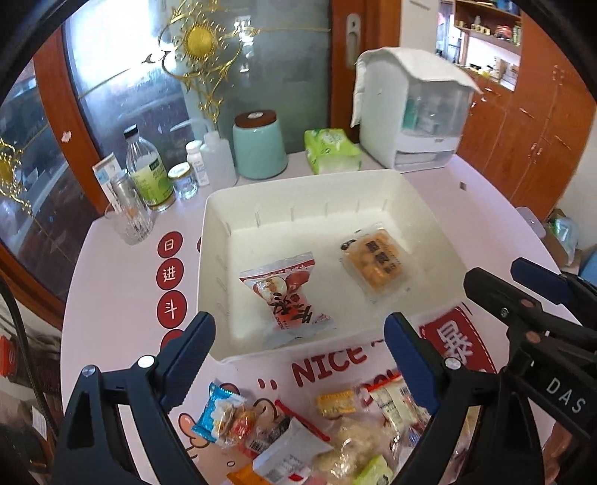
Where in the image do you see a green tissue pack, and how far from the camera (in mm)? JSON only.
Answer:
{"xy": [332, 149], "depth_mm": 427}

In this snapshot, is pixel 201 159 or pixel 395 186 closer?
pixel 395 186

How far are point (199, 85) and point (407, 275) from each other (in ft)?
1.746

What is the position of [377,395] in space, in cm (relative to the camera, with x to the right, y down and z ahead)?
(9.3, 16.4, 21.6)

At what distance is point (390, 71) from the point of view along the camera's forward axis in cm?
31.2

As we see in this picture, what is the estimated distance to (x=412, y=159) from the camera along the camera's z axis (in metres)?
0.454

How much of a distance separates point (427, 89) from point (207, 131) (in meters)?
0.496

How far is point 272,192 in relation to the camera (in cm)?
34.2

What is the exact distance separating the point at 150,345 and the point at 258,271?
20.3 cm

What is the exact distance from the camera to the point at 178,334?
27.8 cm

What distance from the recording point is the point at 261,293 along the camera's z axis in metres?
0.249

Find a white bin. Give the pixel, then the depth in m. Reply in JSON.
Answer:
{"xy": [284, 194], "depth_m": 0.348}

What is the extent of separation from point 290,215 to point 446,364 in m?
0.342

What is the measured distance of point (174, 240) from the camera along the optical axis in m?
0.385

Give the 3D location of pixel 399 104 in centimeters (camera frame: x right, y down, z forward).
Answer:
(19.7, -28.5, 34.0)

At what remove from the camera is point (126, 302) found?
1.004 ft

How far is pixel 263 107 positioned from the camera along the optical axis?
46.2 centimetres

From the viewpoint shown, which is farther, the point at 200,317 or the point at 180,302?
the point at 180,302

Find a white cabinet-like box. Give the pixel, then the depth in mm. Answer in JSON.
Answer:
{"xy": [414, 112], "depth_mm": 367}

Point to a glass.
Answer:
(129,220)

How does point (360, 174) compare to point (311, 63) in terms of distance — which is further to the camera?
point (311, 63)

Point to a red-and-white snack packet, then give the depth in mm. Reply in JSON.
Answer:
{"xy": [286, 295], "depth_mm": 254}

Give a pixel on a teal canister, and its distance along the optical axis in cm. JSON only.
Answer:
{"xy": [259, 146], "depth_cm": 41.3}
